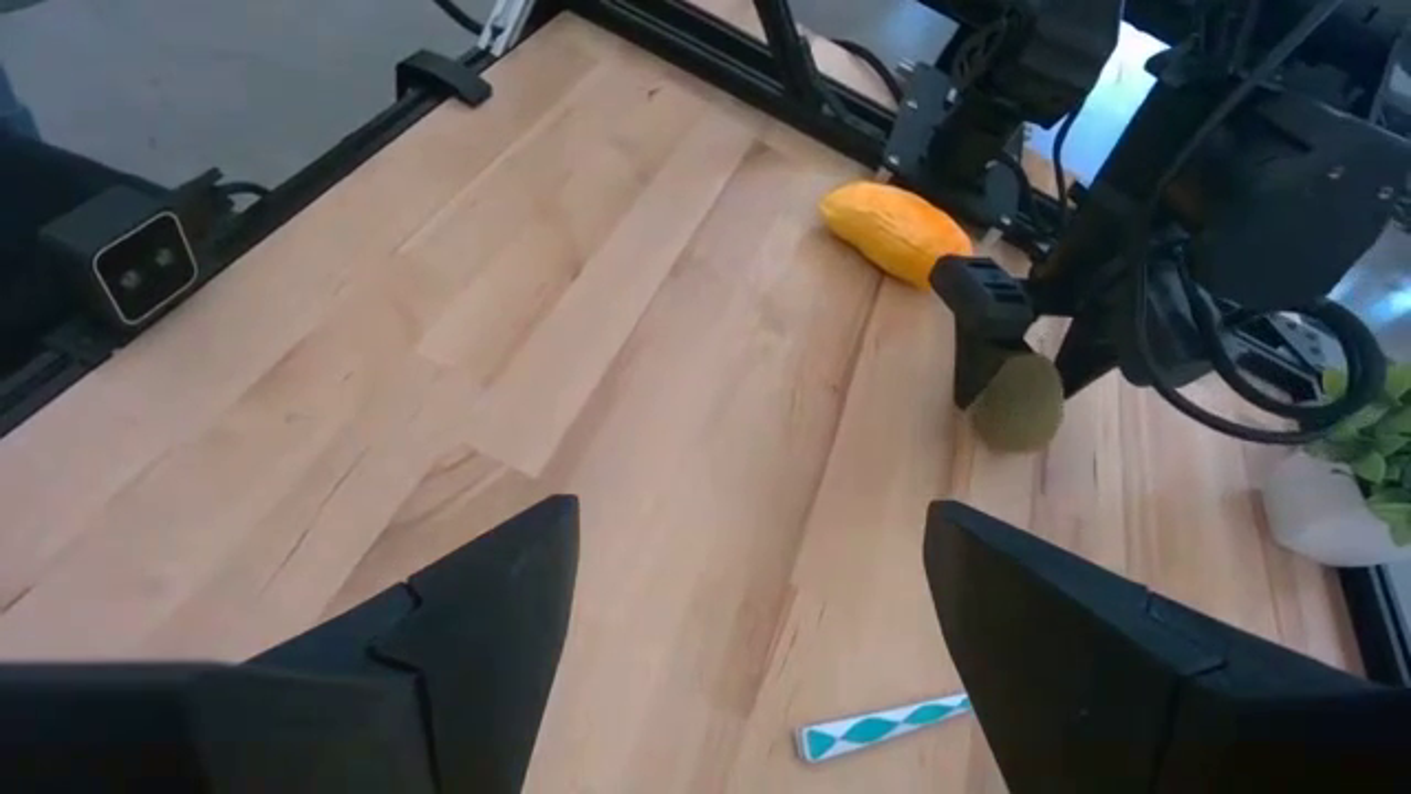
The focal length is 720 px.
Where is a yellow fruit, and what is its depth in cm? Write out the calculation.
Pixel: (878, 217)
Edge pixels: (871, 261), (918, 197)
Span in the image = sqrt((918 - 871)^2 + (261 - 197)^2) = 79 px
True span ≈ 5.7 cm
Distance = focal length * true span / span in the image = 720 * 5.7 / 79 = 51.9 cm
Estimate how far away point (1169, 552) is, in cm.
46.7
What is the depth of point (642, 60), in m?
0.600
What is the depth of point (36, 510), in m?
0.280
